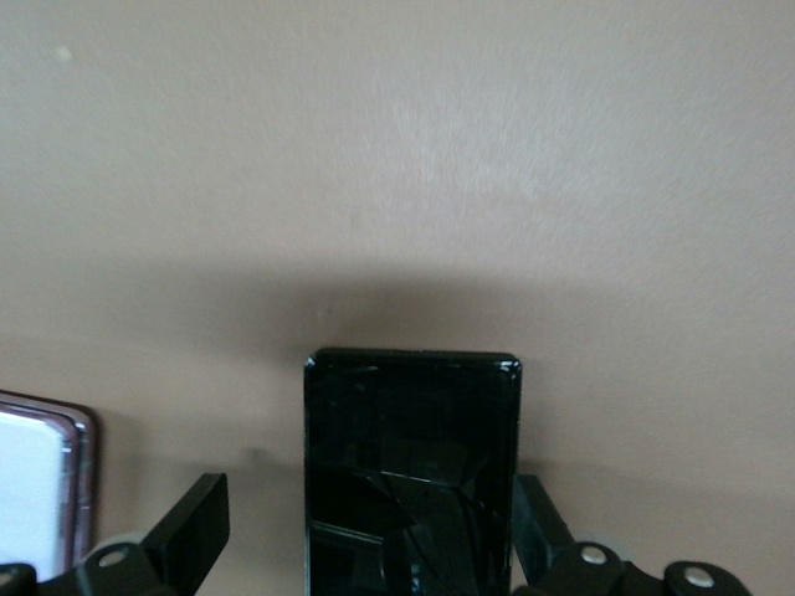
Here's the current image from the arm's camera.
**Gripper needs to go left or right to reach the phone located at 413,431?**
right

